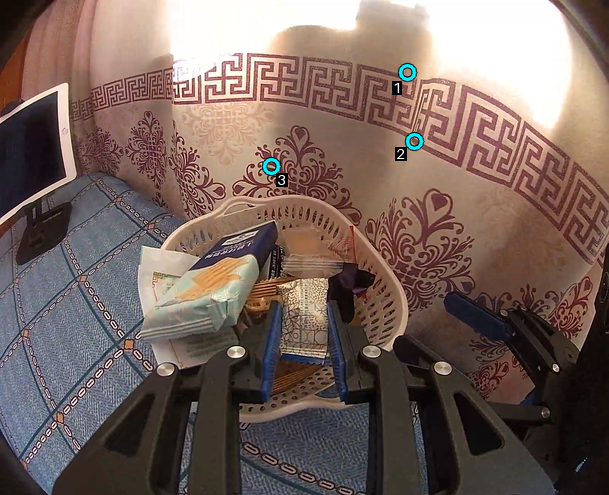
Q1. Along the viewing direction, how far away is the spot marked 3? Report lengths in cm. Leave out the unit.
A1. 24.0

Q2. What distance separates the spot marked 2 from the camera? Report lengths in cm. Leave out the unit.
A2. 13.1

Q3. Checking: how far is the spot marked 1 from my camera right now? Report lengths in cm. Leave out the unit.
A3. 12.5

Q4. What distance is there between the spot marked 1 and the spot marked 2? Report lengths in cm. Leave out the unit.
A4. 6.1

